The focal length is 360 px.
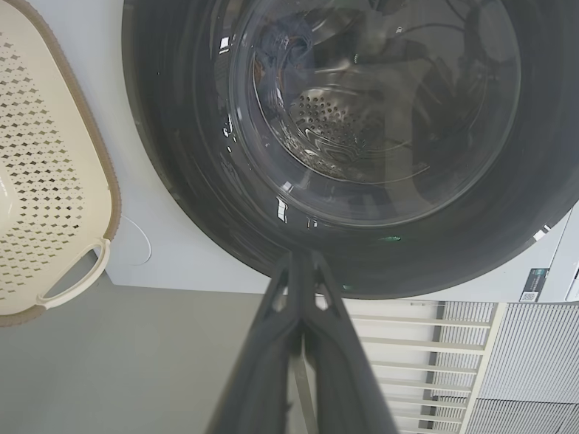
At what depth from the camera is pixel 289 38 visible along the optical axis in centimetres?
35.3

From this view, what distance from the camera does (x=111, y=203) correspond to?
468mm

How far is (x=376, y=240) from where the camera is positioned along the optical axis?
431mm

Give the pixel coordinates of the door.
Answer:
[577, 124]

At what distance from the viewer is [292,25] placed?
345 mm

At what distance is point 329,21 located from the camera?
34.0 cm

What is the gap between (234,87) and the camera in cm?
37.1

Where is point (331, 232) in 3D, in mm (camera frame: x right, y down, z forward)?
(51, 19, 442)

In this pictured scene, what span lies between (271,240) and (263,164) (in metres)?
0.094

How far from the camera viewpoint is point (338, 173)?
0.431 metres

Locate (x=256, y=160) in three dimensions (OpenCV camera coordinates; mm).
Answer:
(-38, -66, 421)

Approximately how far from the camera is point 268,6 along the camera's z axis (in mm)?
330
